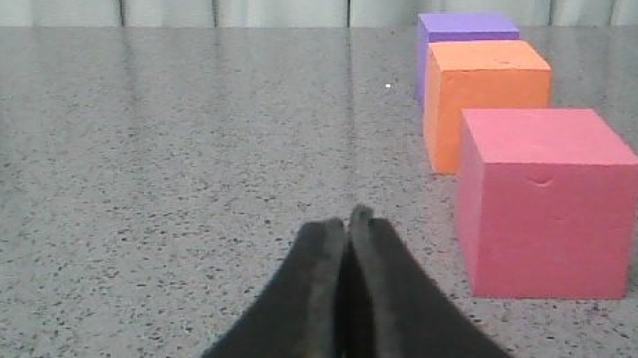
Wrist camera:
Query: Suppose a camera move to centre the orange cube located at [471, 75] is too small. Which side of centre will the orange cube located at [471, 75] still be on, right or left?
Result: right
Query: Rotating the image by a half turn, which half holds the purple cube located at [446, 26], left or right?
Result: left
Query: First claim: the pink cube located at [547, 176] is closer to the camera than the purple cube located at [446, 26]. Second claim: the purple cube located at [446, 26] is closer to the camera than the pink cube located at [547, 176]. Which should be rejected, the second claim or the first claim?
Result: the second claim
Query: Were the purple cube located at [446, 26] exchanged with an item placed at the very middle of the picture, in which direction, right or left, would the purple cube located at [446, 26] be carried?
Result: left
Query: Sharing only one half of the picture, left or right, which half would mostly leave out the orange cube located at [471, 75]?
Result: left
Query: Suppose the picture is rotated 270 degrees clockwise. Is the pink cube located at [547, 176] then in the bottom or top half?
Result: top
